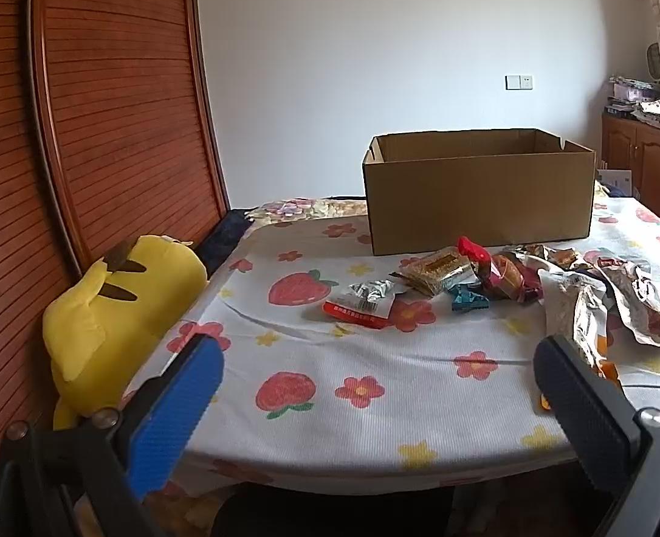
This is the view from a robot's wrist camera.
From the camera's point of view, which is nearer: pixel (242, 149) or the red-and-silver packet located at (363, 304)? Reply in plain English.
Between pixel (242, 149) and the red-and-silver packet located at (363, 304), the one closer to the camera is the red-and-silver packet located at (363, 304).
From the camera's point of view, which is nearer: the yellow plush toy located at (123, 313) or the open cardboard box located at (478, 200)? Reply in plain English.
Between the yellow plush toy located at (123, 313) and the open cardboard box located at (478, 200), the one closer to the camera is the open cardboard box.
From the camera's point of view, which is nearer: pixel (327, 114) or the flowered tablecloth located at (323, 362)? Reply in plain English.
Between pixel (327, 114) and the flowered tablecloth located at (323, 362), the one closer to the camera is the flowered tablecloth located at (323, 362).
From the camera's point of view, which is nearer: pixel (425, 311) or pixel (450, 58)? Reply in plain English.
Between pixel (425, 311) and pixel (450, 58), the one closer to the camera is pixel (425, 311).
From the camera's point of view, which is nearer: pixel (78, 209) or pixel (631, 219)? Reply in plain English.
Between pixel (78, 209) and pixel (631, 219), the one closer to the camera is pixel (631, 219).
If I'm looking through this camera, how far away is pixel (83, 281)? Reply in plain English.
Pixel (83, 281) lies at roughly 0.59m from the camera.
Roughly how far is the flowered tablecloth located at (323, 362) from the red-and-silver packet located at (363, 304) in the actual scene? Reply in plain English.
In the real scene, the flowered tablecloth located at (323, 362) and the red-and-silver packet located at (363, 304) are separated by 0.08m, point to point.
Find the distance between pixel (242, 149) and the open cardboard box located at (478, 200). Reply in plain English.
Going straight from pixel (242, 149) to the open cardboard box located at (478, 200) covers 2.06m.
